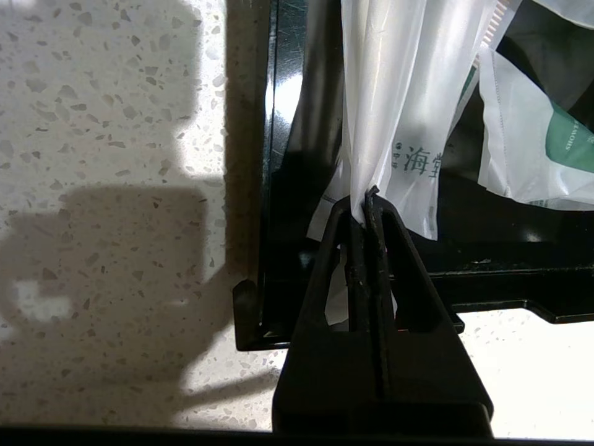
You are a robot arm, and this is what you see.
At which pixel can you see a long thin sachet, and how far away, in cm?
[390, 105], 12.5 centimetres
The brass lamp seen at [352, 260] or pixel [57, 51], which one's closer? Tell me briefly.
I can't spot any brass lamp.
